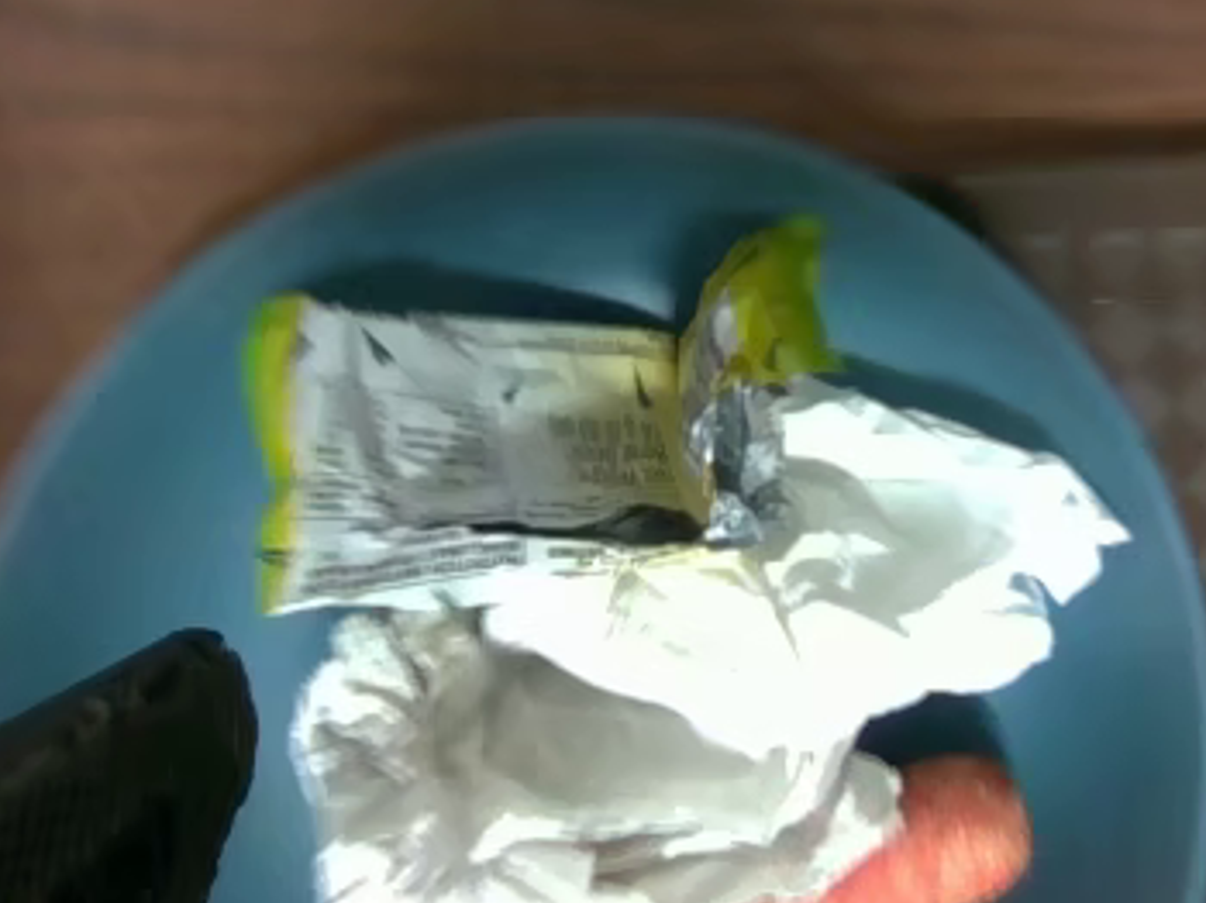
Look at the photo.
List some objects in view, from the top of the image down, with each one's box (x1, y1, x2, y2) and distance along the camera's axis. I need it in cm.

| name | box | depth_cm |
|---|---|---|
| crumpled snack wrapper | [245, 217, 837, 613] | 18.3 |
| crumpled white tissue | [482, 379, 1127, 758] | 19.7 |

